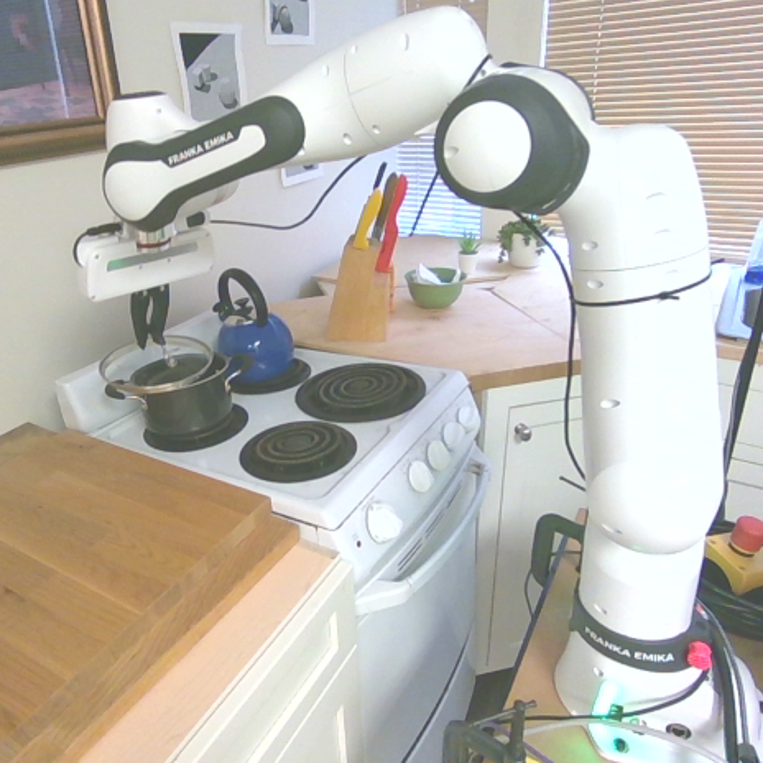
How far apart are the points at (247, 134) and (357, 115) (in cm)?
10.8
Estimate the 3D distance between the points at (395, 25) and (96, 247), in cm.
45.1
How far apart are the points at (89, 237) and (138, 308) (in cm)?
13.0
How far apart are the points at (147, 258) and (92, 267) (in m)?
0.080
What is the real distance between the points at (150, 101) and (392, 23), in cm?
31.6
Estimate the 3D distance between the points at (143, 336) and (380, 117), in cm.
50.5
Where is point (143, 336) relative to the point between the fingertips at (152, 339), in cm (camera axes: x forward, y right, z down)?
-1.0, -1.0, -0.4
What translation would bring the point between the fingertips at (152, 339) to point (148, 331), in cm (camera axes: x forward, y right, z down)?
-2.4, 0.0, -1.1
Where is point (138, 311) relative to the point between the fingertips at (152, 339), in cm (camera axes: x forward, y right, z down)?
-4.1, -1.0, -3.8
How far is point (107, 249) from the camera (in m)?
0.850
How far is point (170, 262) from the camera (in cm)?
92.2
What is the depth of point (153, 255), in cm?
90.3
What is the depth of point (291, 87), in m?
0.626
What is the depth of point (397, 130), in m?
0.625
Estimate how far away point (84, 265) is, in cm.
84.5
